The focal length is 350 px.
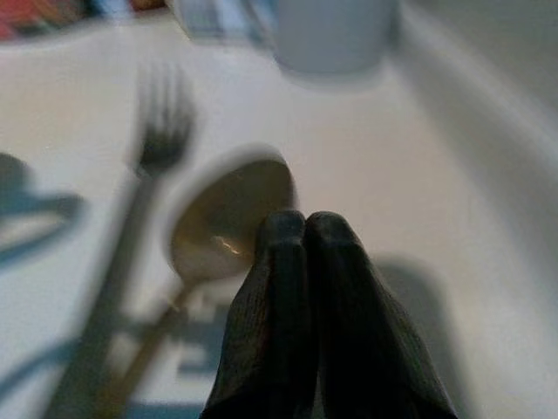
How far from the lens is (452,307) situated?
0.112 metres

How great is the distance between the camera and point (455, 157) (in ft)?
0.530

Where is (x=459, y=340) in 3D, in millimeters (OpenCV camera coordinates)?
(54, 41, 104)

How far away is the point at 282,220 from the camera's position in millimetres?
95

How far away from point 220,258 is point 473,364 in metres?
0.081

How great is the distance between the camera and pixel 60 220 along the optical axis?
13.8 centimetres

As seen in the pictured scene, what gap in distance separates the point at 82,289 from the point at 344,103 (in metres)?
0.178

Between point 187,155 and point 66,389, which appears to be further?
point 187,155

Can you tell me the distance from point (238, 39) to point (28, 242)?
22.9 centimetres

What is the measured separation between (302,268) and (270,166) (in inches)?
3.17

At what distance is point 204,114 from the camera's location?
8.21 inches

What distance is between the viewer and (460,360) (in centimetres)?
9.9

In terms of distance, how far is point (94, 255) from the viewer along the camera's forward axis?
12.3 centimetres

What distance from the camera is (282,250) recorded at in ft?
0.249

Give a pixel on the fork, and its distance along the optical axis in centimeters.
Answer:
(156, 147), 17.7 centimeters

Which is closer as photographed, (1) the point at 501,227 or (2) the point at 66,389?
(2) the point at 66,389

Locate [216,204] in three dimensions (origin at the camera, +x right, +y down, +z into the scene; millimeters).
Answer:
(-22, 0, 129)
